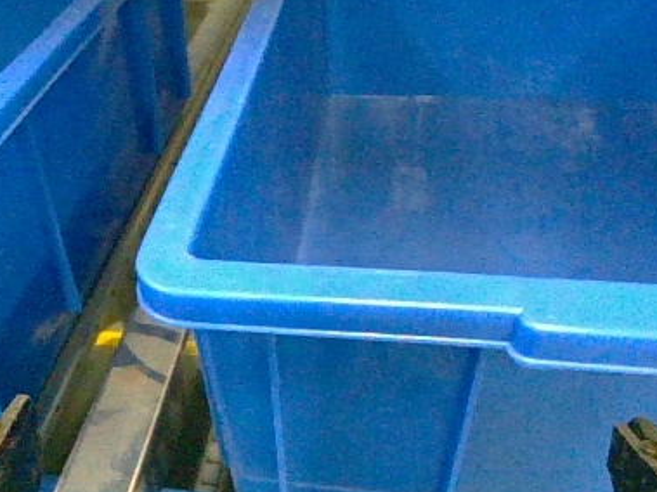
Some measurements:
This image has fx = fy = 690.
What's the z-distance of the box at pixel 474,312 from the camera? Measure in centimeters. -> It's roughly 20.0 centimetres from the lens.
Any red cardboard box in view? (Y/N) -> N
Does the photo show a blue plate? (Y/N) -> N
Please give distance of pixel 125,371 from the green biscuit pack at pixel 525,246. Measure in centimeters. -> The camera can't see the green biscuit pack from here.
